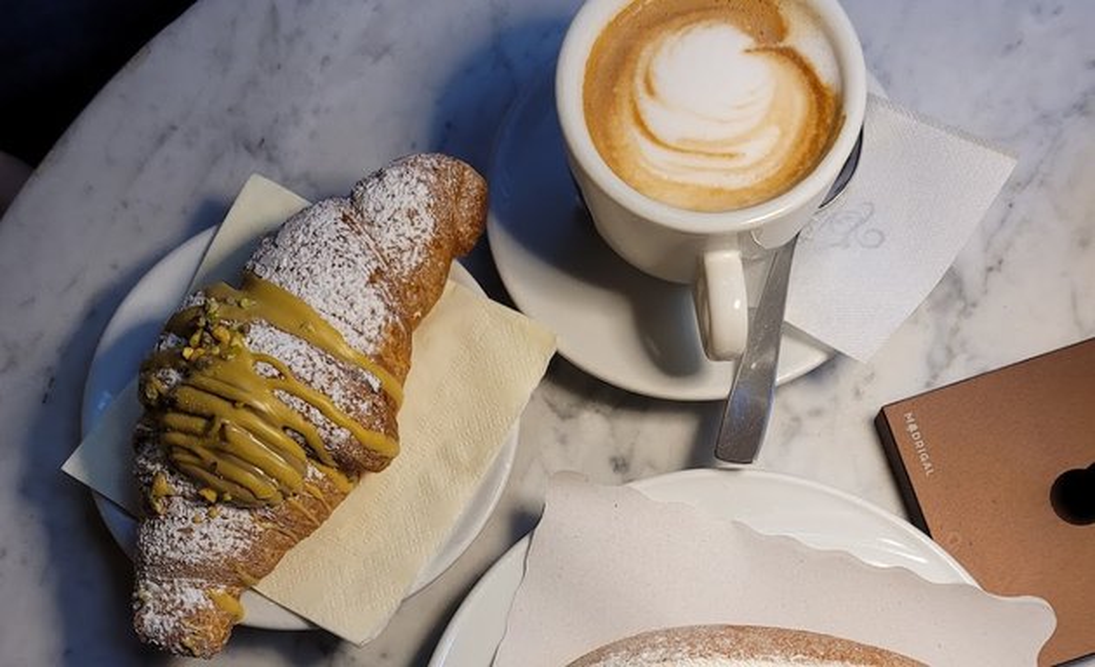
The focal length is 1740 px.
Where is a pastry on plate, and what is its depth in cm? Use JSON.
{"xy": [287, 391], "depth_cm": 59.0}
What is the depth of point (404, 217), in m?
0.61
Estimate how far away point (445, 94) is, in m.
0.70
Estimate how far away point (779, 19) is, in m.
0.59
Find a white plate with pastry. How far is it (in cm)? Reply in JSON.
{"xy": [141, 341], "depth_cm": 64.1}
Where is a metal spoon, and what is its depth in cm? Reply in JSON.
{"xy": [767, 348], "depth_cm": 62.5}
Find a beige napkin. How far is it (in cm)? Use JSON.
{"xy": [430, 459], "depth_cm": 62.2}
